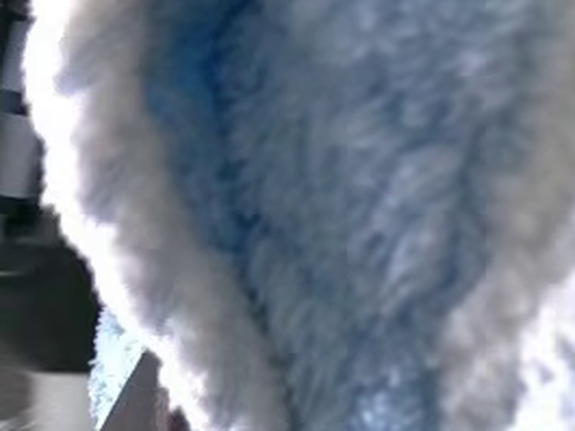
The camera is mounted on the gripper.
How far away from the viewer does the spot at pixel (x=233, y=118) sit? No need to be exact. Approximately 6cm
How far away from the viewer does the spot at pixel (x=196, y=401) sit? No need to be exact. Approximately 6cm
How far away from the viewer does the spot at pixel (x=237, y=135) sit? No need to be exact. Approximately 6cm
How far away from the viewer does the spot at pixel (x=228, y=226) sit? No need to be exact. Approximately 6cm
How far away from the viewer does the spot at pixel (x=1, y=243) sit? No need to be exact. Approximately 17cm
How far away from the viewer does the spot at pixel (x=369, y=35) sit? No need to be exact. Approximately 6cm
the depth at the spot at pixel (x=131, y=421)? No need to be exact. Approximately 7cm
